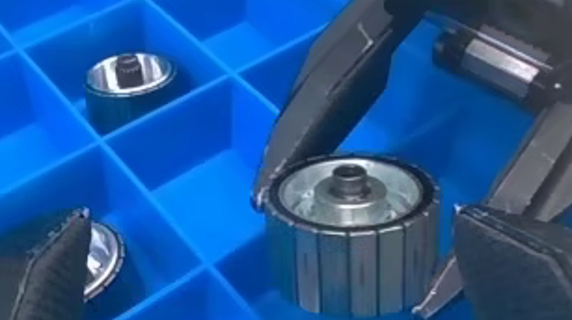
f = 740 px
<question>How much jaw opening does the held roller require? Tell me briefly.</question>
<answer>Maybe 3.4 centimeters.</answer>
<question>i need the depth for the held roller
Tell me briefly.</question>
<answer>Roughly 14.6 centimeters.</answer>
